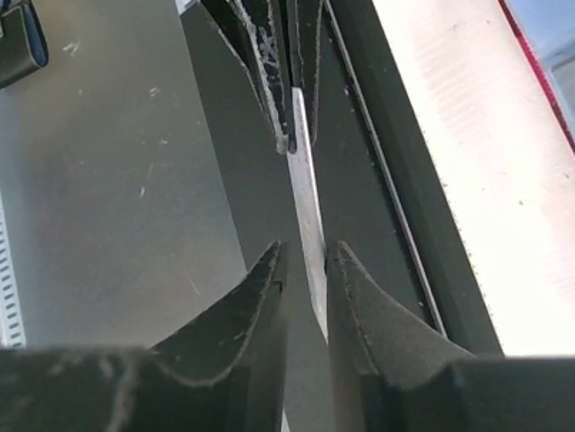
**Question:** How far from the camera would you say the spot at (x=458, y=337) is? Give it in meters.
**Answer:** ~0.339 metres.

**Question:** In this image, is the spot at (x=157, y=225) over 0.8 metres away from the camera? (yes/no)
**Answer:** No.

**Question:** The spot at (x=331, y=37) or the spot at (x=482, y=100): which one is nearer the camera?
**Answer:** The spot at (x=482, y=100).

